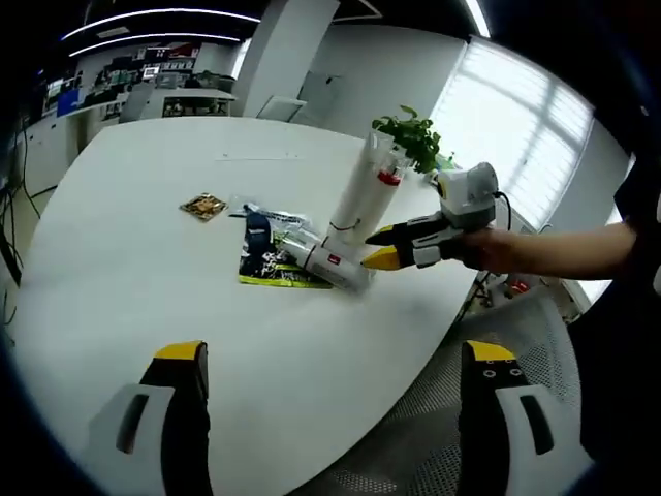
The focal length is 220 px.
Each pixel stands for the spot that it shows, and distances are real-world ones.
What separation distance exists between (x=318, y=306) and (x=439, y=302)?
0.224m

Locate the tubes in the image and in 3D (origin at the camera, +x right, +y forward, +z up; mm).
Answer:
(328, 265), at (-8, 268, -22)

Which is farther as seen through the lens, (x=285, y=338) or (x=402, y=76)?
(x=402, y=76)

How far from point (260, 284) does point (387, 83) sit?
10.213ft

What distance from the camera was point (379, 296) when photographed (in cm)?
30.5

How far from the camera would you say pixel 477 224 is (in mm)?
231

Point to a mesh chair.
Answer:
[413, 444]

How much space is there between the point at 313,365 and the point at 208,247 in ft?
0.639

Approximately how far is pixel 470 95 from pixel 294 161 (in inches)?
99.07

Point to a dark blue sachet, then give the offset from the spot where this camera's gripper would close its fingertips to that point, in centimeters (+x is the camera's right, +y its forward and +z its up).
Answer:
[255,234], offset (-11.2, 17.5, 7.0)

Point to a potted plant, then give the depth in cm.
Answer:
(411, 134), 88.5 cm

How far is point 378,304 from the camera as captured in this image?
0.291m

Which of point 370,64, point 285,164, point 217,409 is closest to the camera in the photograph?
point 217,409

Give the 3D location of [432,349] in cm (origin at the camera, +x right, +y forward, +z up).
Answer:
(13.3, 25.6, -14.1)

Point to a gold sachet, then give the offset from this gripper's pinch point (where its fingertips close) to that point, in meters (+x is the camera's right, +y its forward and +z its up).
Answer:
(205, 205), offset (-0.211, 0.183, 0.120)

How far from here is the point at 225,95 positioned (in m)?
1.832

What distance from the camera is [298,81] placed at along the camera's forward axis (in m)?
2.400

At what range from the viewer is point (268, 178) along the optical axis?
45.8 cm

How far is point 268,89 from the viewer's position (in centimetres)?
220.9

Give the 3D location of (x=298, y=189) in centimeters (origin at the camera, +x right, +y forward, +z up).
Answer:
(-8.1, 46.8, 12.8)

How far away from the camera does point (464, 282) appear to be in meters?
0.432

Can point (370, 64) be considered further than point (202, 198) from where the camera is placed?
Yes
